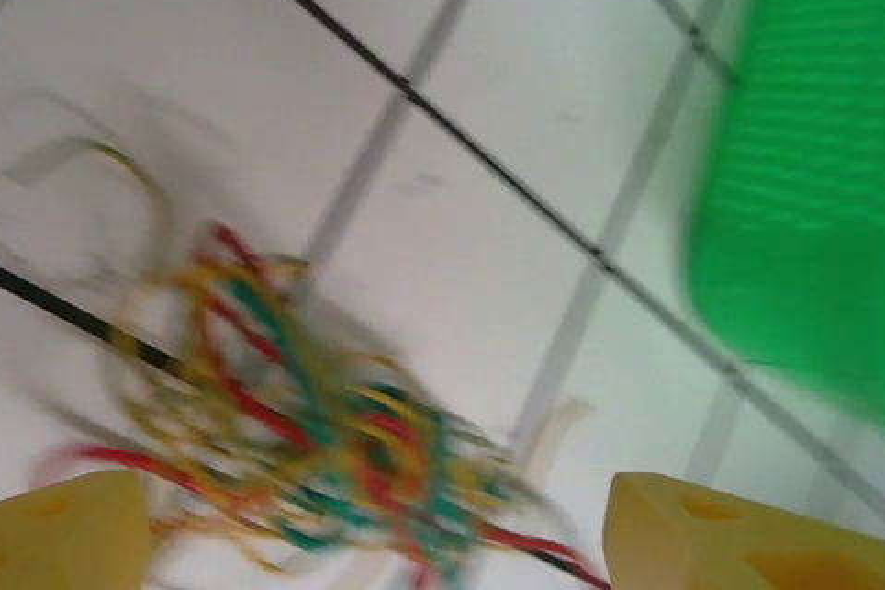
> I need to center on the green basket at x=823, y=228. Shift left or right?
right
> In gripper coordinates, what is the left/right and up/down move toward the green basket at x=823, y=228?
5.5 inches to the right; 0.9 inches down
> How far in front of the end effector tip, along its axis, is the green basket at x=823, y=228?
5.3 inches
